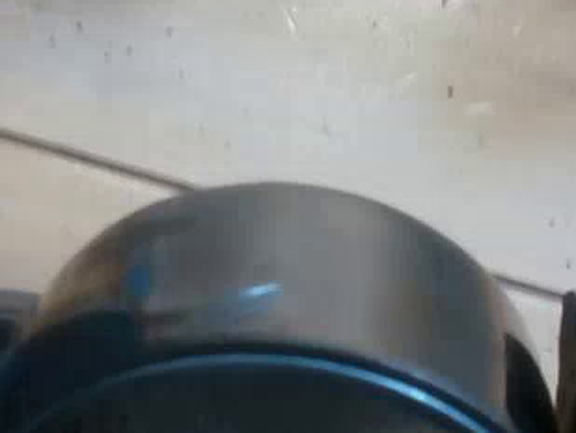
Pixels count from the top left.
the round steel holder at x=276, y=275 depth value - 4.0in
point-to-point distance the round steel holder at x=276, y=275–the point at x=142, y=0 - 6.2in
the point at x=32, y=103 depth from viewpoint - 10.6in
